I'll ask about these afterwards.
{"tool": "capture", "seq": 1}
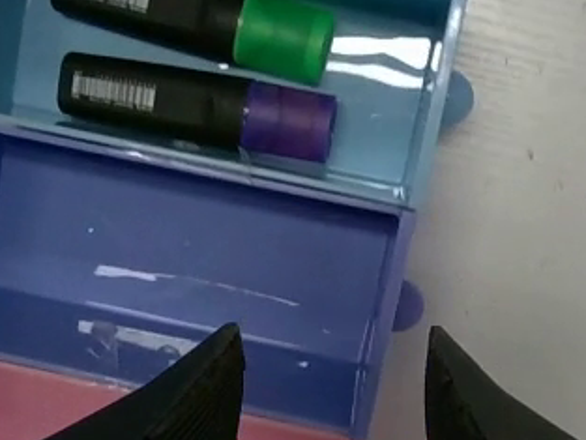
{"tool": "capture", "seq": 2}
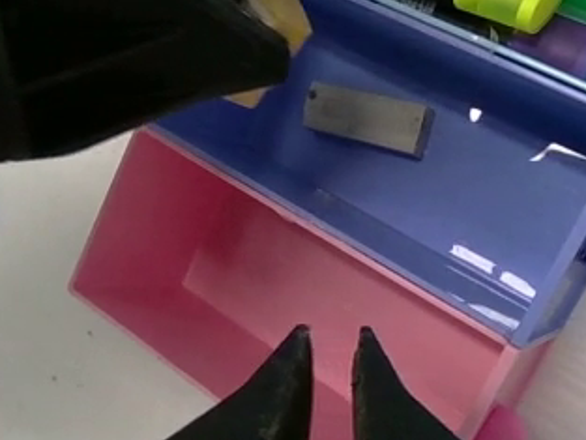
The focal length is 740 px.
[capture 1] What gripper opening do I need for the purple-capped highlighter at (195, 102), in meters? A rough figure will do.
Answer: 0.03 metres, roughly.
